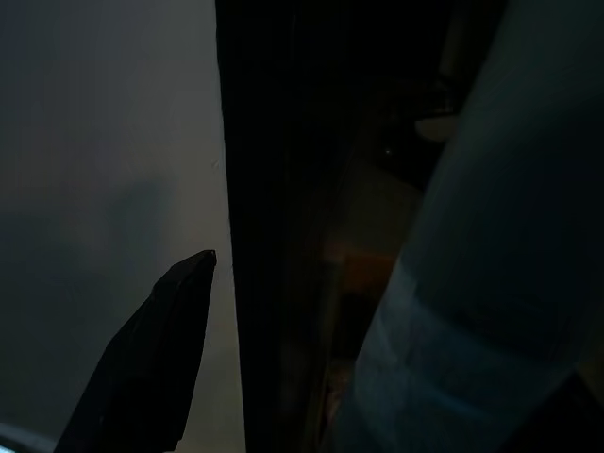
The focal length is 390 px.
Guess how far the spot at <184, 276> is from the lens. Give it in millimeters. 89 mm.
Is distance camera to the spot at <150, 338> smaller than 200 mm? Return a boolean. True
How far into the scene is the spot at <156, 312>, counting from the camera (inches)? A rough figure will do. 3 in.
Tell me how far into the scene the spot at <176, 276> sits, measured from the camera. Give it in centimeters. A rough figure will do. 9 cm.
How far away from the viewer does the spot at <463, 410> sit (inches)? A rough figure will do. 3 in.
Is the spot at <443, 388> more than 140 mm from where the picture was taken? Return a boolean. False
